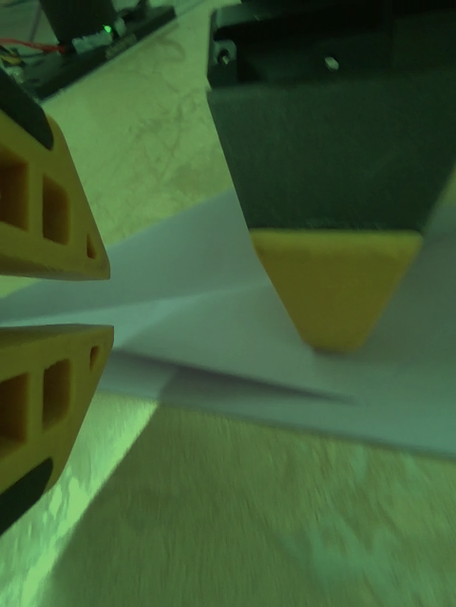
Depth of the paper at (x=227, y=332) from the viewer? roughly 121 mm
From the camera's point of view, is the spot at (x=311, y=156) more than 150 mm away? no
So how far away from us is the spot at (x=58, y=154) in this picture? roughly 66 mm
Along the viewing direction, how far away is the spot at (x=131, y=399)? roughly 112 mm
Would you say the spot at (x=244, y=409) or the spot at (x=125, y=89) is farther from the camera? the spot at (x=125, y=89)
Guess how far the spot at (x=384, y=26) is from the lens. roughly 77 mm
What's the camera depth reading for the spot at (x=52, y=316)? roughly 141 mm
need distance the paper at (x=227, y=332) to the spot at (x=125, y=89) roughly 255 mm
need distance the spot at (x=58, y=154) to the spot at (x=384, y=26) roughly 71 mm
